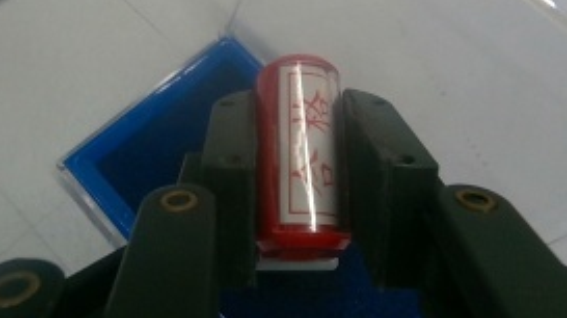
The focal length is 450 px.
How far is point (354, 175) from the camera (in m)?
0.09
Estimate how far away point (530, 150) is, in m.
0.20
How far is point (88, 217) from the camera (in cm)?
17.4
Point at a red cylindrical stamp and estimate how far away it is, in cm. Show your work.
Pixel: (300, 188)
Endpoints: (300, 55), (303, 258)
Apparent span = √((303 - 300)² + (258 - 55)²) = 203 px
Real span ≈ 4.3 cm
Distance from the camera = focal length · real span / apparent span = 450 · 4.3 / 203 = 9.5 cm
